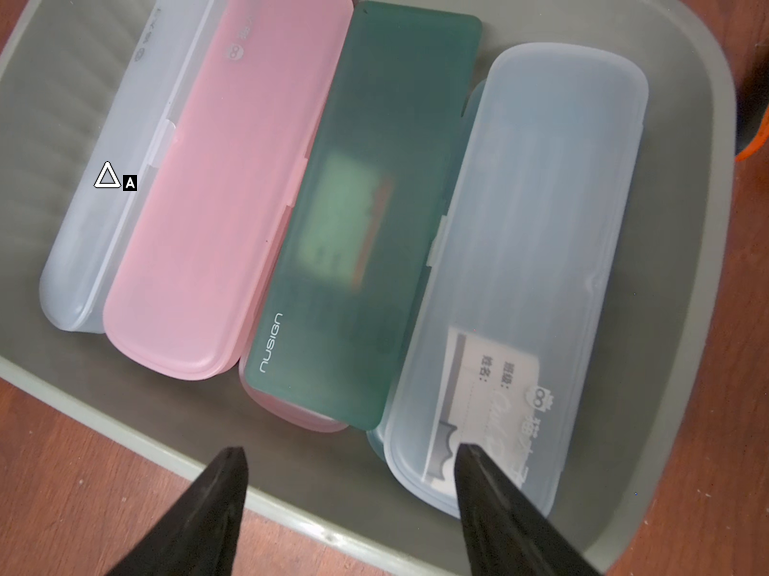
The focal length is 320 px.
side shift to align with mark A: Left: 148 millimeters.
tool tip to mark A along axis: 133 millimeters.
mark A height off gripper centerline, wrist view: Up: 57 millimeters.
